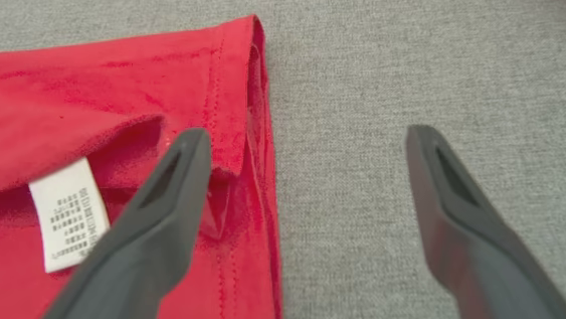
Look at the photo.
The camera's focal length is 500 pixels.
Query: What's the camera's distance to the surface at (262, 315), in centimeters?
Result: 15.4 cm
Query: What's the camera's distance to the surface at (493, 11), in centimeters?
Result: 20.7 cm
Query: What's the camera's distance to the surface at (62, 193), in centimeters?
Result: 16.8 cm
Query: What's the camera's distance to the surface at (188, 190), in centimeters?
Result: 9.4 cm
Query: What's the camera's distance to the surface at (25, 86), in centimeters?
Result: 20.5 cm
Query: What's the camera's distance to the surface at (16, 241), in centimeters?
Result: 17.9 cm
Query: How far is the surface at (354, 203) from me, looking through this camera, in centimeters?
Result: 17.1 cm
